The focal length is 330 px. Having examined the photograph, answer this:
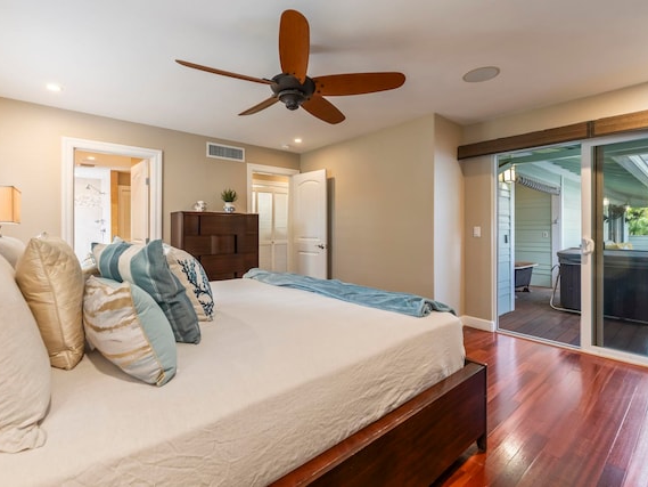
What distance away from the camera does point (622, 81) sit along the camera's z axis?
2847 mm

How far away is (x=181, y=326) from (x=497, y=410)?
204 centimetres

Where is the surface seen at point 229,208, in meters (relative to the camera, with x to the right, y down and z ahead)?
(-1.24, -0.46, 4.28)

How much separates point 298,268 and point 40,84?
11.9 feet

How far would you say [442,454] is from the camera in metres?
1.47

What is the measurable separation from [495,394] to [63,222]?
4.22 m

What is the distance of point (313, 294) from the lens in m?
2.23

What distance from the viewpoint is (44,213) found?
10.7ft

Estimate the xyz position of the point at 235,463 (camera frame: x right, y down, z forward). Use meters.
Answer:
(-0.23, 0.58, 0.86)

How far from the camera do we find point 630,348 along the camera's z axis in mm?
3027

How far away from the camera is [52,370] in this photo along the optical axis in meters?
0.98

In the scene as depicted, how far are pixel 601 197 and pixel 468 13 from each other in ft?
7.56

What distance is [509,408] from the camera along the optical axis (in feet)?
7.15

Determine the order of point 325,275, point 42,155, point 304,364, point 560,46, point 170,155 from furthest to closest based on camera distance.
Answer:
point 325,275, point 170,155, point 42,155, point 560,46, point 304,364

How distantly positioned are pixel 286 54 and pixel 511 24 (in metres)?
1.42

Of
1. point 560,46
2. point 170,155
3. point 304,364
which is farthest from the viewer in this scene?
point 170,155

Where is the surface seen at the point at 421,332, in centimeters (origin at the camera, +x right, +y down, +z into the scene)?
(45, 41, 153)

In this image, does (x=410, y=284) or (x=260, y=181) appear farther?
(x=260, y=181)

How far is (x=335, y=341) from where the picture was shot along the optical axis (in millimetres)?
1357

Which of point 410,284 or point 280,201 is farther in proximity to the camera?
point 280,201

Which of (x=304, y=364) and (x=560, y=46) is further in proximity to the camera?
(x=560, y=46)

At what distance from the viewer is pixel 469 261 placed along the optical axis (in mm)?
4001

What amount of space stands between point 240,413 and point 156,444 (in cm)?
22
